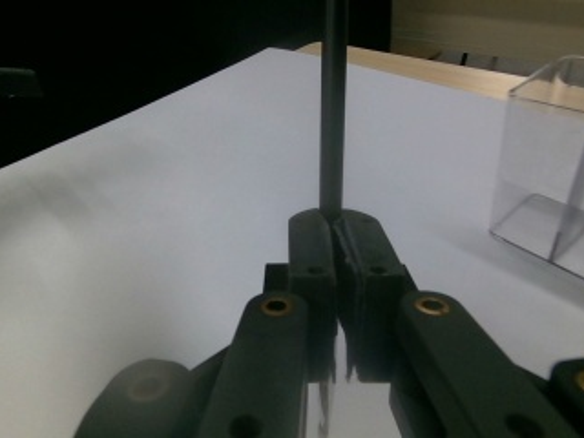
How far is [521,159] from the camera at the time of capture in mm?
219

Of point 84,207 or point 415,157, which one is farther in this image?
point 84,207

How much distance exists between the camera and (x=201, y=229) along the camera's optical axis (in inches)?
13.06

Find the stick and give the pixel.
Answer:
[331,110]

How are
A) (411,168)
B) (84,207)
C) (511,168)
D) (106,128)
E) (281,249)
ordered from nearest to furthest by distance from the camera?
(511,168) → (281,249) → (411,168) → (84,207) → (106,128)

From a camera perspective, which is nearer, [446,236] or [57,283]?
[446,236]

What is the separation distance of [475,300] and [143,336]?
0.686 feet

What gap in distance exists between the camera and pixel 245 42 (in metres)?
1.136

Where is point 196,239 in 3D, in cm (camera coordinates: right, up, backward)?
(-7.7, -1.7, -32.2)

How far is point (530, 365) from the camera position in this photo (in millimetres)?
197

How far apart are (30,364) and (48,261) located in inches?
4.10

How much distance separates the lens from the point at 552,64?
22.0cm

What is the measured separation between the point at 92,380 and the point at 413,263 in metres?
0.215

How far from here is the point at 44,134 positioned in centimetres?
98.1

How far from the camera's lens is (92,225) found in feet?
1.206

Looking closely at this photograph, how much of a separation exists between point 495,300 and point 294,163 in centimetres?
21.5

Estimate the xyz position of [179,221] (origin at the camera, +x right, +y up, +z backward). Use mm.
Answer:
(-97, -2, -346)

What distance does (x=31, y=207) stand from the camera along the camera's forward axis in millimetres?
415
